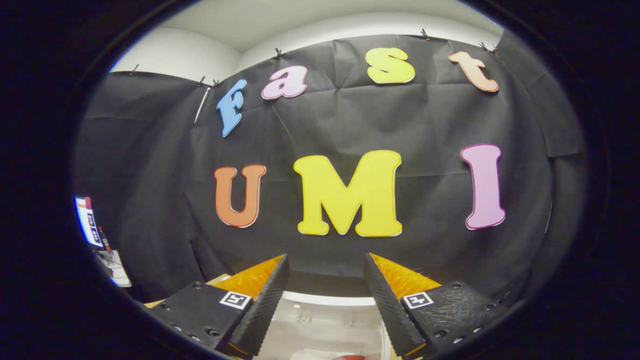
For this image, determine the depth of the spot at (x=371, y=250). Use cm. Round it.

The camera is 49 cm from the spot at (x=371, y=250).

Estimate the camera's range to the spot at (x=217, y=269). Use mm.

I'd say 730 mm.

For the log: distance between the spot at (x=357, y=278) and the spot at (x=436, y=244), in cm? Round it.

Around 30 cm, point to point.

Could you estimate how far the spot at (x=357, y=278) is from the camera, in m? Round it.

0.49 m from the camera.

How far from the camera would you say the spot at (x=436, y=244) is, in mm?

Roughly 404 mm.

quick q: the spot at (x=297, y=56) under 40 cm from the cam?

no

